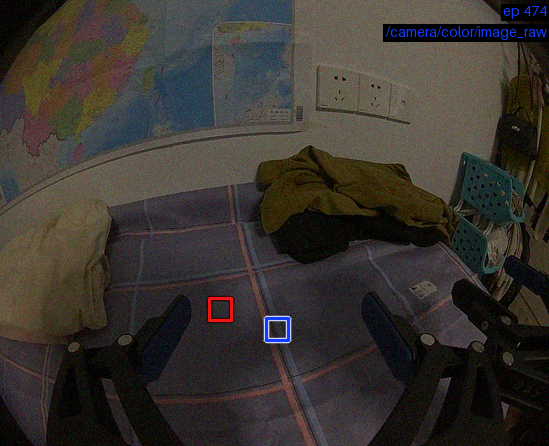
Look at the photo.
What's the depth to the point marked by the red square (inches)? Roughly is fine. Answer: around 8 in
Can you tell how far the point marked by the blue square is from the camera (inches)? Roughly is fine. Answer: around 8 in
